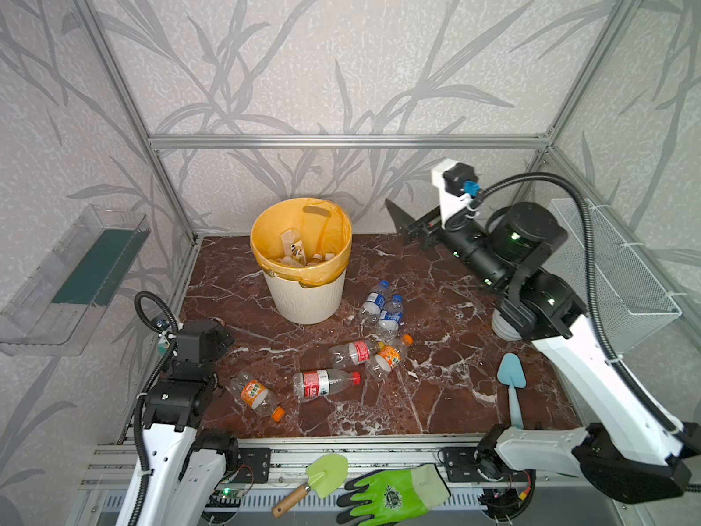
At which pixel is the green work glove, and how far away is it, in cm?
(395, 497), 69.6 cm
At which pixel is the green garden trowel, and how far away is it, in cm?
(326, 473), 73.2 cm
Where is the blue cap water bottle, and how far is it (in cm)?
(375, 303), 97.4 cm
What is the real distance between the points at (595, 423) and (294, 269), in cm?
59.7
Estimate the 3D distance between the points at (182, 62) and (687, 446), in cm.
114.7
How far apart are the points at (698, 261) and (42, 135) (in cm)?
127.8
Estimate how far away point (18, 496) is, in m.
0.588
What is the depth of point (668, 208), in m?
0.652
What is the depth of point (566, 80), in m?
0.852
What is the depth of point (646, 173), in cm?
69.8
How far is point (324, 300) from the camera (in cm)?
89.7
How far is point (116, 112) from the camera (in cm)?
85.1
